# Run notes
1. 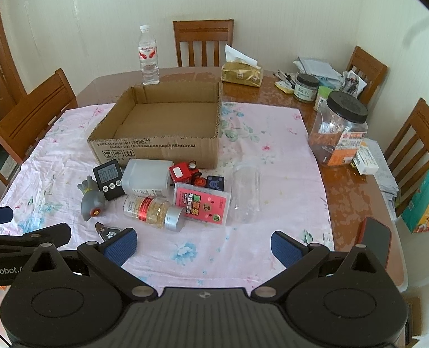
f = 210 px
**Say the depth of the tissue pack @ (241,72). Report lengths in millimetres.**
607

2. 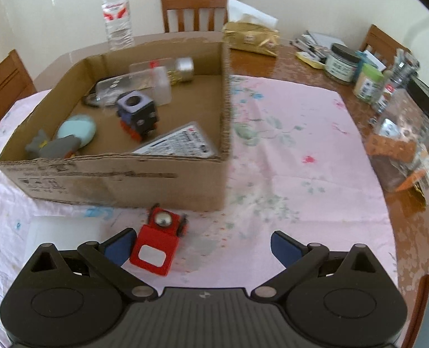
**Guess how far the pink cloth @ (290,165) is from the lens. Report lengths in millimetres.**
227

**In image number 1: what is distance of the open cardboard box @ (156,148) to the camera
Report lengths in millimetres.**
351

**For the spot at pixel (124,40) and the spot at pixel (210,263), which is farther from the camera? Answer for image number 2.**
spot at pixel (124,40)

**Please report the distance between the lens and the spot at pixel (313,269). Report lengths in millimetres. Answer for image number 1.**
68

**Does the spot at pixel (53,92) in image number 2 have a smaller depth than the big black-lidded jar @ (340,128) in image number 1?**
Yes

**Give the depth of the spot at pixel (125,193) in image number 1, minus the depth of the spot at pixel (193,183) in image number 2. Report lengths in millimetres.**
200

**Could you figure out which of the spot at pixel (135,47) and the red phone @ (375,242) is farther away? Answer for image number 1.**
spot at pixel (135,47)

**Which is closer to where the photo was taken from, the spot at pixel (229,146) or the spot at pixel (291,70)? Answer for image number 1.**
spot at pixel (229,146)

